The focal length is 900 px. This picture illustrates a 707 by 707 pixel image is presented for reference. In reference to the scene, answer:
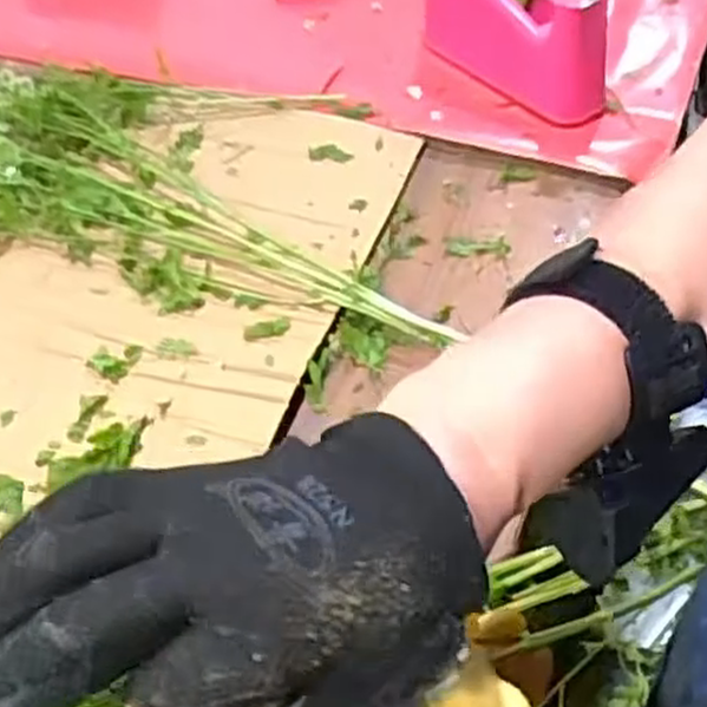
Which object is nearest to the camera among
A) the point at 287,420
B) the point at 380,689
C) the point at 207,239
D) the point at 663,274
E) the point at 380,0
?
the point at 380,689

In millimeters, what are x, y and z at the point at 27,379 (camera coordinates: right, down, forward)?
(-245, 21, 706)

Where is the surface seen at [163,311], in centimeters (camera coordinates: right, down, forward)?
(-14.9, -3.2, 73.1)

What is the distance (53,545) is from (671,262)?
0.694 feet

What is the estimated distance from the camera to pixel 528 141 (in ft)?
2.718

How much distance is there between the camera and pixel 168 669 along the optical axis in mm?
219

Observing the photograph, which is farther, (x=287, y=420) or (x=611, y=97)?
(x=611, y=97)

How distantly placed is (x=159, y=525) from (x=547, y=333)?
137mm

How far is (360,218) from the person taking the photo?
31.06 inches

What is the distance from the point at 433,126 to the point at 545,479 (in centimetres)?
61.8

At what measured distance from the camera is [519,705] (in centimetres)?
29.0

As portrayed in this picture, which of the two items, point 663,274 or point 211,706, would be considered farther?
point 663,274

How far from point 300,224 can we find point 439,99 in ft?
0.662

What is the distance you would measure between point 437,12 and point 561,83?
16.2 cm

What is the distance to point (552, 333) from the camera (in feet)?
0.955

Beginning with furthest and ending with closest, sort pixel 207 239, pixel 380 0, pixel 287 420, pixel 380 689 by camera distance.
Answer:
pixel 380 0, pixel 207 239, pixel 287 420, pixel 380 689

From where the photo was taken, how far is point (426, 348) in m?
0.696

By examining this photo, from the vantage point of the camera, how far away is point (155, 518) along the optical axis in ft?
0.782

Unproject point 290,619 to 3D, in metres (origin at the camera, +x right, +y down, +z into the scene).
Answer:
(-0.015, 0.064, 0.217)

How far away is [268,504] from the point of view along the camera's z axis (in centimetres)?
23.9

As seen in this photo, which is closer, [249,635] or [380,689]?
[249,635]

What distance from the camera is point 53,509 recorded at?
0.849 feet

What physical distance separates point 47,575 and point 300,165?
65.1 centimetres
